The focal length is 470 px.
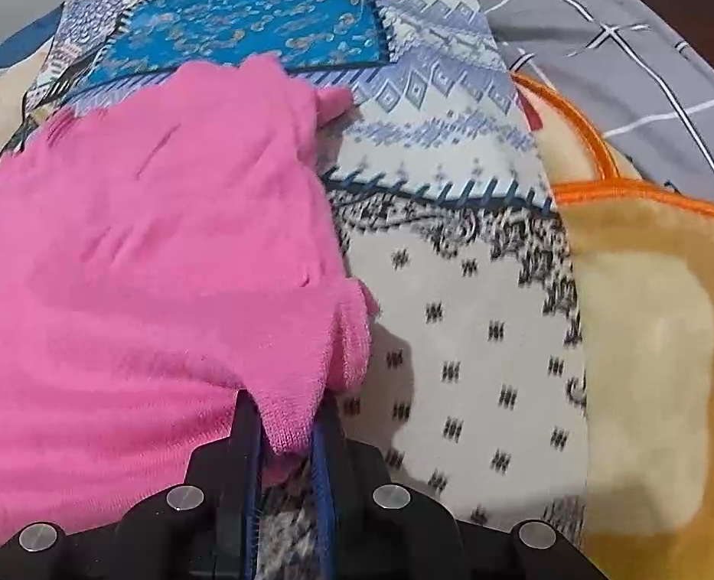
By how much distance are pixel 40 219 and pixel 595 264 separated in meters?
0.244

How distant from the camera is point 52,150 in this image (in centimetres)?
22.3

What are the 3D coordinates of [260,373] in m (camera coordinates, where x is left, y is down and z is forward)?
(0.024, 0.021, 0.115)

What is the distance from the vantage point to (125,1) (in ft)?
1.390

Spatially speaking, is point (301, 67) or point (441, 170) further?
point (301, 67)

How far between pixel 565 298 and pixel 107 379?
0.167 m

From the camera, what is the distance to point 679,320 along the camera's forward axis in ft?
0.527

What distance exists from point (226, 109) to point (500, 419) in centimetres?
16.8

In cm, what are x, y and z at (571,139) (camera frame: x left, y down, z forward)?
(-11.9, -8.0, 22.9)

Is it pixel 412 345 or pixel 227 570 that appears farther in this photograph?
pixel 412 345

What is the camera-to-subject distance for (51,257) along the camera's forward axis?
16.2cm

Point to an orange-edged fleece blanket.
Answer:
[699,398]

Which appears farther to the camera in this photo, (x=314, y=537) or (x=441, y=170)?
(x=441, y=170)

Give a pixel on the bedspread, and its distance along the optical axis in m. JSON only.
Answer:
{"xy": [470, 337], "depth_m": 0.168}

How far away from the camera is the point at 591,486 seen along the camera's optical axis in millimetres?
141

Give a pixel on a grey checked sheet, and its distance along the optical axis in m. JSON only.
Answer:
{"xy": [623, 46], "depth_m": 0.262}

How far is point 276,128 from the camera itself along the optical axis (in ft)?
0.603

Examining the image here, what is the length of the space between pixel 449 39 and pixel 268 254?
0.664 ft

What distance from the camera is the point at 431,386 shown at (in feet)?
0.528

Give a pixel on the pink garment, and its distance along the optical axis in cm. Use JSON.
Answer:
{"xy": [79, 321], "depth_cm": 14.2}

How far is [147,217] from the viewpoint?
16.4cm
